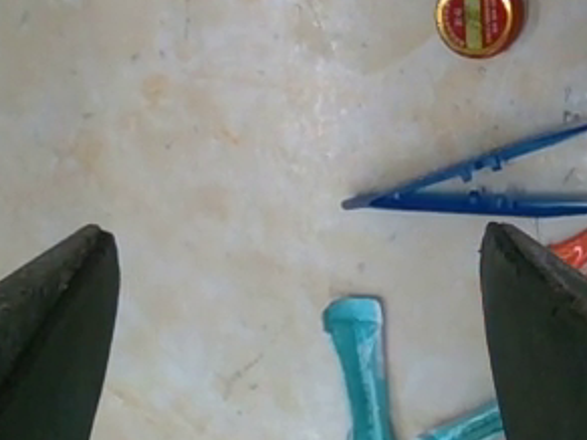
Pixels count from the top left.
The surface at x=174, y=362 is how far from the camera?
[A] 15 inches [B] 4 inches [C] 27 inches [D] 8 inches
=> A
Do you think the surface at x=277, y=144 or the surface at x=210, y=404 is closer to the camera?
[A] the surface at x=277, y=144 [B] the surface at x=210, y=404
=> A
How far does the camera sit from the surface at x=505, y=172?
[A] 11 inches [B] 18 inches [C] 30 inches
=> A
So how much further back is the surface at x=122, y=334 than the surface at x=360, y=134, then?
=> 4 inches.
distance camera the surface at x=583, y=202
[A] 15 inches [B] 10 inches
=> B
